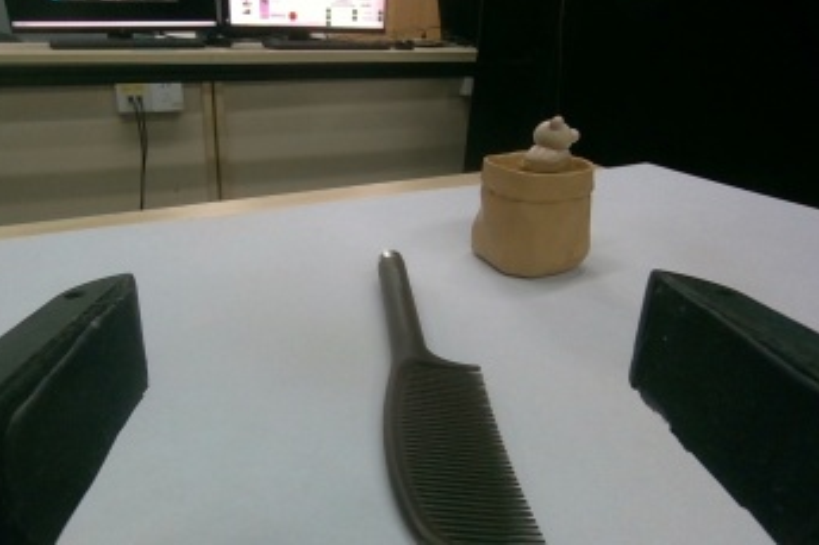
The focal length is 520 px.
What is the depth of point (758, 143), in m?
1.001
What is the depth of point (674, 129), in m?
1.218
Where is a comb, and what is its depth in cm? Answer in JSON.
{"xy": [460, 498], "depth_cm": 19.8}
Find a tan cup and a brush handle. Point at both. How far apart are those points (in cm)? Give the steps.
Tan cup: at (534, 220), depth ≈ 35.0 cm
Brush handle: at (401, 305), depth ≈ 30.2 cm
Gap across the image ≈ 11.0 cm
Depth gap = 35.0 − 30.2 = 4.8 cm
Total distance = √(gap across the image² + depth gap²) = √(11.0² + 4.8²) = 12.0 cm
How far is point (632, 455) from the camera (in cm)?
22.3
